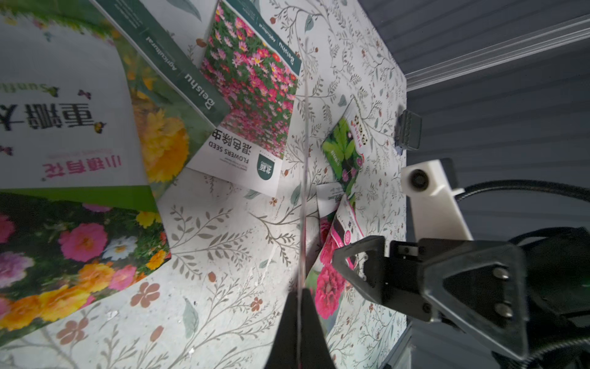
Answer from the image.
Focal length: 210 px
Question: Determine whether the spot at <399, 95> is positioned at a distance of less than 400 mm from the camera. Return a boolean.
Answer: False

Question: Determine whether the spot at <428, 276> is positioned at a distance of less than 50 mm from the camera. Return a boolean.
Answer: False

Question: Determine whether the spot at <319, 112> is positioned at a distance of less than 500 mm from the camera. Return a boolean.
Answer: True

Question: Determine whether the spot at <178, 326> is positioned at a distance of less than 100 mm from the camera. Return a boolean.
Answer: False

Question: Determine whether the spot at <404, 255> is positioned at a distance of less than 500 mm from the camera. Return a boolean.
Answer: True

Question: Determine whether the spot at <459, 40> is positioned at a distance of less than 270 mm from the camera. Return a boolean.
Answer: False

